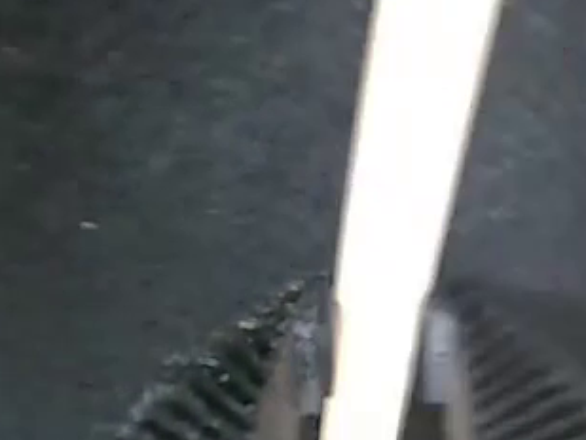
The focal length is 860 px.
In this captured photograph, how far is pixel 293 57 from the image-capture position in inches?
4.26

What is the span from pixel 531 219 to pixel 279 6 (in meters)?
0.044

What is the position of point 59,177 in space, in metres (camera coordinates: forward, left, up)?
(0.117, 0.030, 0.006)

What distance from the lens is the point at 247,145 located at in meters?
0.113

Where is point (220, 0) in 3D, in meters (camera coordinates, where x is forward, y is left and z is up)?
(0.106, 0.009, 0.027)

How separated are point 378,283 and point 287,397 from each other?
21 millimetres

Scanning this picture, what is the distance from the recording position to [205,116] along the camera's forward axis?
0.368 feet

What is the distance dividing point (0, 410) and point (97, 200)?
37 mm

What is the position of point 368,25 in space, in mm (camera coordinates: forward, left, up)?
(106, -9, 24)

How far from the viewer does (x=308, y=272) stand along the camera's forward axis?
120 mm

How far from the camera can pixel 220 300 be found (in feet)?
0.403

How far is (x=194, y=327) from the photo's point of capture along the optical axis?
12.5 centimetres

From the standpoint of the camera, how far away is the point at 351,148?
113 mm

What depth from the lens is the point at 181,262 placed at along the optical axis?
121 millimetres

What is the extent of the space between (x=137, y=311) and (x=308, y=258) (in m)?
0.025

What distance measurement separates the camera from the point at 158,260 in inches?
4.76

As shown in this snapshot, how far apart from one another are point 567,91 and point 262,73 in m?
0.039
